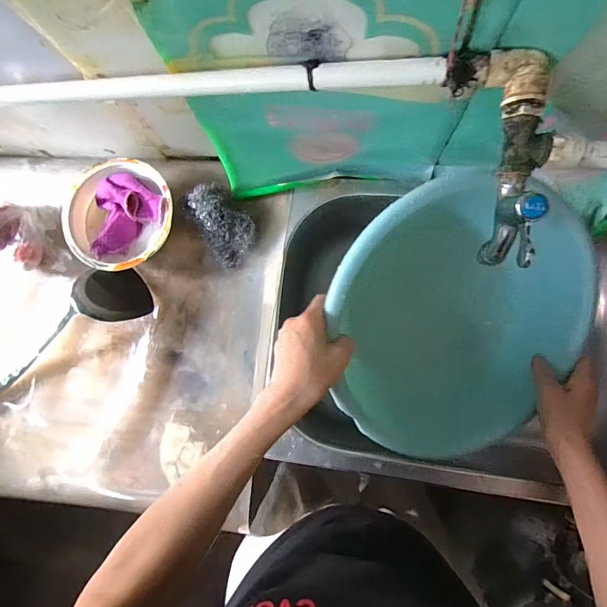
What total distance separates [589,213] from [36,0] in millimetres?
630

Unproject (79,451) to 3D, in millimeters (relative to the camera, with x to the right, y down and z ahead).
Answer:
(-313, 207, 521)

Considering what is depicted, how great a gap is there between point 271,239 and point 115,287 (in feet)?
0.795

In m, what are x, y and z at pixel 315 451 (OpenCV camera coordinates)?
(0.016, 0.196, 0.490)

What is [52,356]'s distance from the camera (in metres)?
0.536

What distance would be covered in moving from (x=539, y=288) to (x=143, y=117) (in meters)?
0.557

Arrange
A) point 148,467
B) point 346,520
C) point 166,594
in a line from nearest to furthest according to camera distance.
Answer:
point 166,594
point 346,520
point 148,467

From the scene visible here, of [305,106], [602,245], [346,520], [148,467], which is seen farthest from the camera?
[602,245]

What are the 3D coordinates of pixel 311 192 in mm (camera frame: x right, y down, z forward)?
(11, -156, 525)

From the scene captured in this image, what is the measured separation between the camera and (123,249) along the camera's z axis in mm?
543

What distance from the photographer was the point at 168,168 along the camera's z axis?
555mm

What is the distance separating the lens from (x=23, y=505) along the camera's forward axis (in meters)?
1.346

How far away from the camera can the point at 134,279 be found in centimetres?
58.1

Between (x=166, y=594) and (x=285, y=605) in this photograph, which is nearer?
(x=285, y=605)

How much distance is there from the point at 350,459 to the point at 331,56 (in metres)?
0.455

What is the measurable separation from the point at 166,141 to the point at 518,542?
89.1 centimetres

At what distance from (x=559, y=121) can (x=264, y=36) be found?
0.306m

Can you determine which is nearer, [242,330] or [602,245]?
[242,330]

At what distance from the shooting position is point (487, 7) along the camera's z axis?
0.863 ft

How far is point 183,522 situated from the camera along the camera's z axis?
30.2 centimetres

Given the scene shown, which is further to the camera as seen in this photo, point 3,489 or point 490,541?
point 490,541

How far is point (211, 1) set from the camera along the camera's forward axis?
0.285 m

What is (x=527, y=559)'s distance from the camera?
647 millimetres
